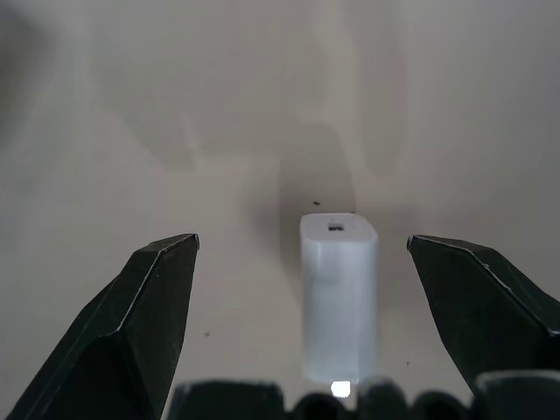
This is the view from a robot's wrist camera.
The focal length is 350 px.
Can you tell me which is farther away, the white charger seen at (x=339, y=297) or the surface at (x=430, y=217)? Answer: surface at (x=430, y=217)
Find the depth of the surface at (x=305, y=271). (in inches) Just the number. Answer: 4.4
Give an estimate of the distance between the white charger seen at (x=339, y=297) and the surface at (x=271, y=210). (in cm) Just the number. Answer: 4.7
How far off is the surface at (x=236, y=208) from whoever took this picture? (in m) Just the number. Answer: 0.139
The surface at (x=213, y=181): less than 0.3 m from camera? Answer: Yes
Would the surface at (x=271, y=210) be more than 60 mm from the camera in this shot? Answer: Yes
